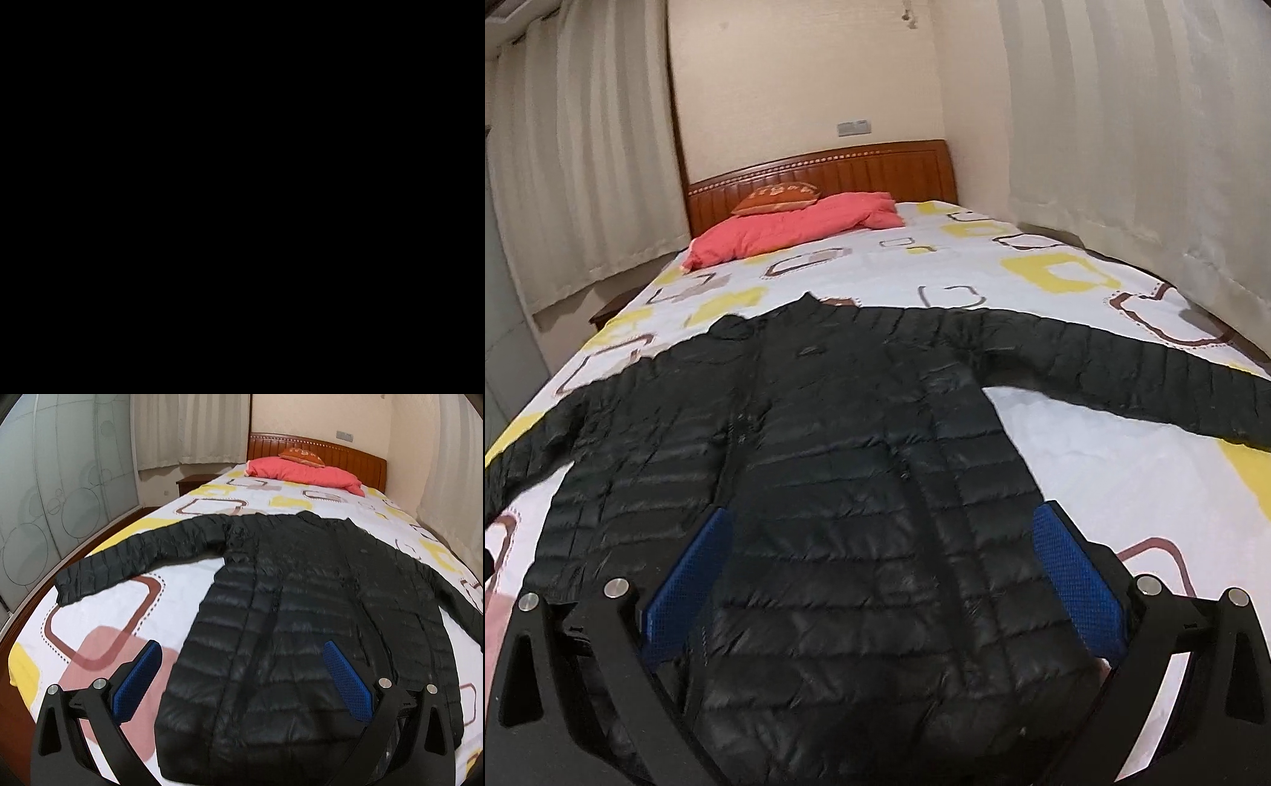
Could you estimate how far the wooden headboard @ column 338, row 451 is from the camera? ~1.284 m
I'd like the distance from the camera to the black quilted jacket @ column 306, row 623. ~0.241 m
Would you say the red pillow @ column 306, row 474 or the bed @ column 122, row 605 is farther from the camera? the red pillow
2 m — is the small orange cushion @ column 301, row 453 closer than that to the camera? yes
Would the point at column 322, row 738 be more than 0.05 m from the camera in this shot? yes
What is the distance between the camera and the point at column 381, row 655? ~0.197 m
